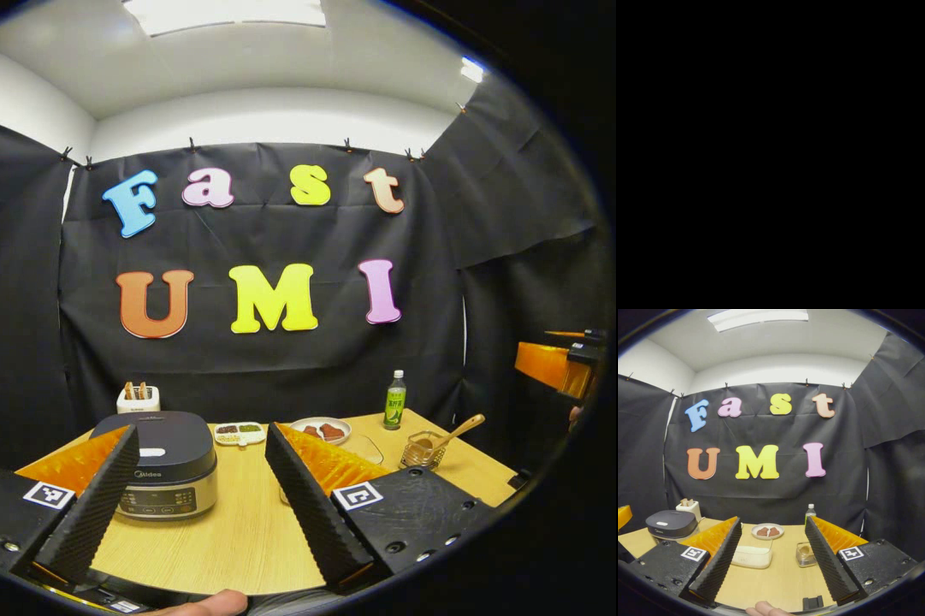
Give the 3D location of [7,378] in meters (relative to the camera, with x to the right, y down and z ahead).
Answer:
(-0.985, 0.292, 0.465)

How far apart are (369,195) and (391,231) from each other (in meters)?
0.226

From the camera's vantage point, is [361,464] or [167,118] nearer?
[361,464]

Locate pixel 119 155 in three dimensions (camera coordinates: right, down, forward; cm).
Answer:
(-86.4, -91.5, 93.6)

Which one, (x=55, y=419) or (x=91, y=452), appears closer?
(x=91, y=452)

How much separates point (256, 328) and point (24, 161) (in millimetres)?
1352

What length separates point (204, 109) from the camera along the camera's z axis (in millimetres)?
1521

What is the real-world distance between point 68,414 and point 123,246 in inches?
34.52

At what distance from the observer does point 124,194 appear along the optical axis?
0.925 metres

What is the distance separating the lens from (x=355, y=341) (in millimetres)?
1143

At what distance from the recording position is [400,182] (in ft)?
4.272

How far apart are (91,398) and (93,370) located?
14.2 centimetres

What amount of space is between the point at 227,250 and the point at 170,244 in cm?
24.0

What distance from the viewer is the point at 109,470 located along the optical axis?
0.071m

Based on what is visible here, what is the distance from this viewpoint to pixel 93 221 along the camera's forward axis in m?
0.871

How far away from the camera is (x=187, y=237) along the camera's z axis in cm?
101.1

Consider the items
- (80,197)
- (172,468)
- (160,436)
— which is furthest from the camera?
(80,197)

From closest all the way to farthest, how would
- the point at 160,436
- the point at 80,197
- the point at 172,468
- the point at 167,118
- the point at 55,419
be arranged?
the point at 172,468 → the point at 160,436 → the point at 55,419 → the point at 80,197 → the point at 167,118

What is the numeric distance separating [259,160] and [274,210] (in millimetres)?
324

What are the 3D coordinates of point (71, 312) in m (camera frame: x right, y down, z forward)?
(-0.919, 0.021, 0.778)

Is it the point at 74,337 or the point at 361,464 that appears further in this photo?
the point at 74,337

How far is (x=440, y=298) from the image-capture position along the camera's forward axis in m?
1.237

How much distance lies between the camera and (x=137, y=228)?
94.1 cm
